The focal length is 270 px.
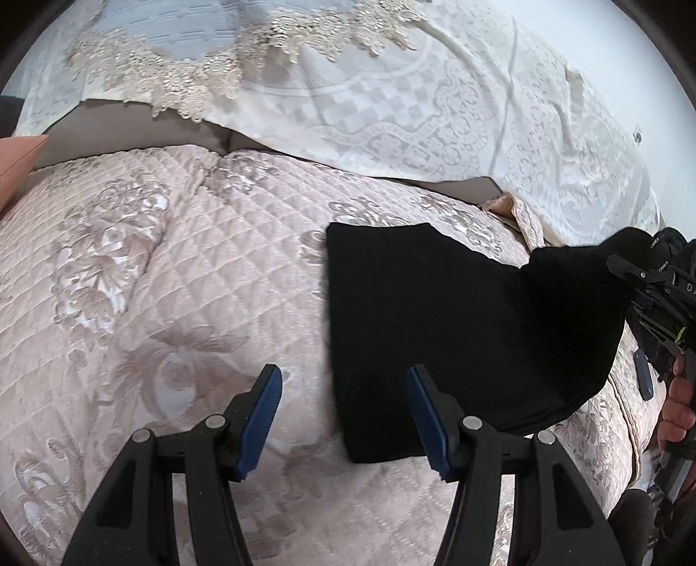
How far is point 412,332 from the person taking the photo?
0.597ft

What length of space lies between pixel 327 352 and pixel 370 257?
93 millimetres

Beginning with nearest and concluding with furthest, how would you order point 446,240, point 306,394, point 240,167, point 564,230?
point 306,394, point 446,240, point 240,167, point 564,230

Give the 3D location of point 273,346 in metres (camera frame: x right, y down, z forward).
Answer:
(-0.045, 0.031, 0.165)

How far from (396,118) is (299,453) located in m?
0.451

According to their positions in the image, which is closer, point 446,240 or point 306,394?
point 306,394

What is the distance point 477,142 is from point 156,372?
0.553 meters

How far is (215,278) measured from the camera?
191 millimetres

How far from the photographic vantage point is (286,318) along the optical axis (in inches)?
7.12

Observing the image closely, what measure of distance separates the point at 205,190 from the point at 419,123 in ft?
1.141

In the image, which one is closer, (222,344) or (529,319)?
(222,344)

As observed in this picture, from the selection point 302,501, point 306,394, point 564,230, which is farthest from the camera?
point 564,230

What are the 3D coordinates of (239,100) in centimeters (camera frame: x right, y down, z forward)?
(-16.7, -31.7, 31.8)

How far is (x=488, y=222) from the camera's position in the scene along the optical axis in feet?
1.436

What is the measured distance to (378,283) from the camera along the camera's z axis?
206 millimetres

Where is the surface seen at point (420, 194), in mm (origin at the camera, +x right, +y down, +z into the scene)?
(132, -176, 420)

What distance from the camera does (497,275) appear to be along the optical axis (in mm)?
262

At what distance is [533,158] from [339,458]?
2.053 feet

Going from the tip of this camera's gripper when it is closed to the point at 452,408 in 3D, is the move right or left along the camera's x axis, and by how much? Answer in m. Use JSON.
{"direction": "right", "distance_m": 0.038}

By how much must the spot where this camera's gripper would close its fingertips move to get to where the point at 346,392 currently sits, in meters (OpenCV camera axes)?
(0.002, 0.018, 0.012)

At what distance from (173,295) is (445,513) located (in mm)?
232

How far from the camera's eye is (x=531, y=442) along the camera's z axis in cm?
6.1

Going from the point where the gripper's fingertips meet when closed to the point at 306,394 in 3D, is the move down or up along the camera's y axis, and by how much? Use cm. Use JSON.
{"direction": "down", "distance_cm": 2.2}

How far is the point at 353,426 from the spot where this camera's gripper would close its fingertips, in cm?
3.3

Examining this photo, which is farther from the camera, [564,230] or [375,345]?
[564,230]

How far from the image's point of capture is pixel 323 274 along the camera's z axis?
21.9 centimetres

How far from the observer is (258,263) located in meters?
0.212
